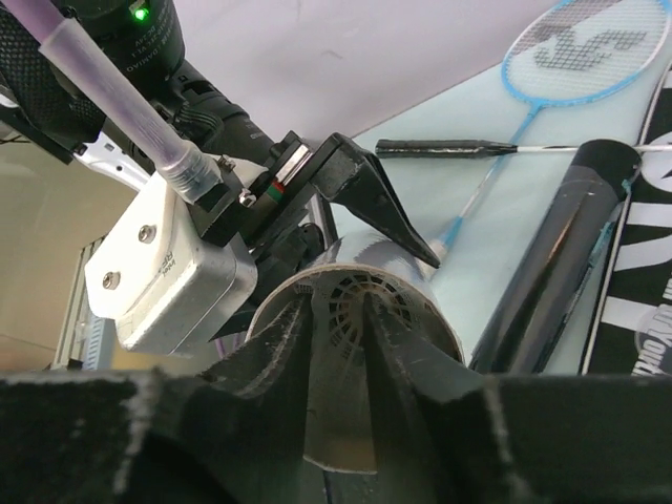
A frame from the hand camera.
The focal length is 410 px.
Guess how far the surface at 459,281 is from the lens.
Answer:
Somewhere near 500 mm.
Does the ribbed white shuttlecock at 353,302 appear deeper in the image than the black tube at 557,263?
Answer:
no
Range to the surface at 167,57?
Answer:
163 mm.
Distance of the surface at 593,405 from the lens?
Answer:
Estimated at 32 mm.
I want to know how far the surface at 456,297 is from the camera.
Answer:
The surface at 456,297 sits about 493 mm away.
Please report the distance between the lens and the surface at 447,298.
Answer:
Estimated at 497 mm.
